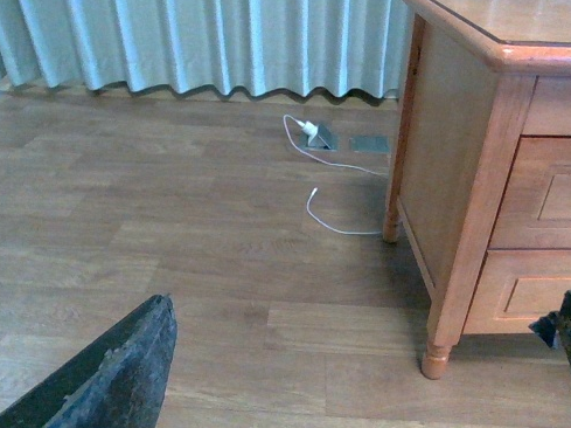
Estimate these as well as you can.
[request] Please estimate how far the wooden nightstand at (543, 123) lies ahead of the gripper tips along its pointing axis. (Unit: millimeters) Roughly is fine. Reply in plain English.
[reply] The approach depth from the fingertips to the wooden nightstand at (543, 123) is about 375 mm.
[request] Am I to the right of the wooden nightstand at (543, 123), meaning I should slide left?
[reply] no
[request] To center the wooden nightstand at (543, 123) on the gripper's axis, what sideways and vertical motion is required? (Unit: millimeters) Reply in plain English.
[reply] To center the wooden nightstand at (543, 123) on the tool axis, the gripper moves 223 mm right and 82 mm down.
